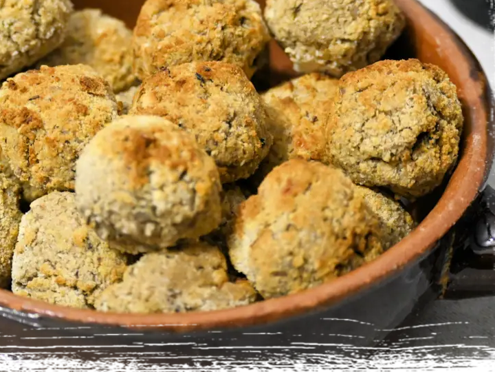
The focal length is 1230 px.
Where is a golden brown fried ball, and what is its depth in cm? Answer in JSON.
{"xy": [176, 283], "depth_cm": 32.5}
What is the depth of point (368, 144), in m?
0.35
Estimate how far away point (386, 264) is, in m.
0.32
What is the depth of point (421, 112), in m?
0.35
